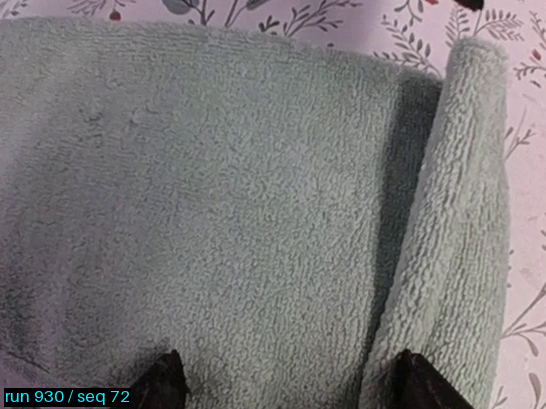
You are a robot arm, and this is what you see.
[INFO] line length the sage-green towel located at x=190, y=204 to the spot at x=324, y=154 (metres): 0.04
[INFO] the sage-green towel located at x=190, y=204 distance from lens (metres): 0.11
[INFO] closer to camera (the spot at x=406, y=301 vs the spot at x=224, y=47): spot at x=406, y=301
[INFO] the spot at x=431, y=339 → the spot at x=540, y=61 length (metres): 0.14
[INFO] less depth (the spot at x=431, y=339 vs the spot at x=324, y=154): spot at x=431, y=339
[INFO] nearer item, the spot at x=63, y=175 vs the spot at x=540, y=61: spot at x=63, y=175
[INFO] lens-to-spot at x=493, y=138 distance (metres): 0.10
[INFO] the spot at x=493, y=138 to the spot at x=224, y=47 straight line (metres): 0.09
